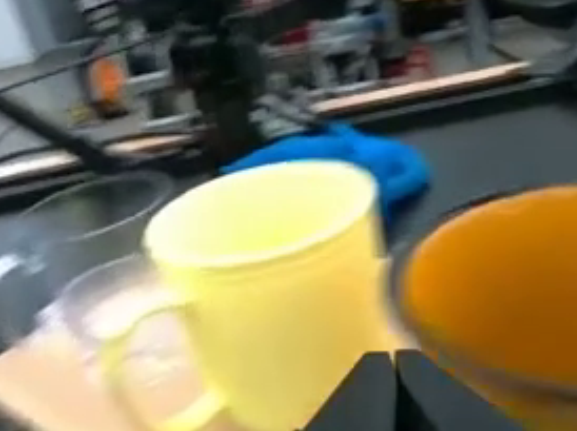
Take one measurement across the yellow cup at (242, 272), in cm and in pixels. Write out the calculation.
Actual size ≈ 9.9 cm
Endpoints: (242, 173), (242, 425)
Apparent size = 425 - 173 = 252 px
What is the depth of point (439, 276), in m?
0.204
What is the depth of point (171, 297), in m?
0.232
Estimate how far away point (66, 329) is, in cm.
30.3
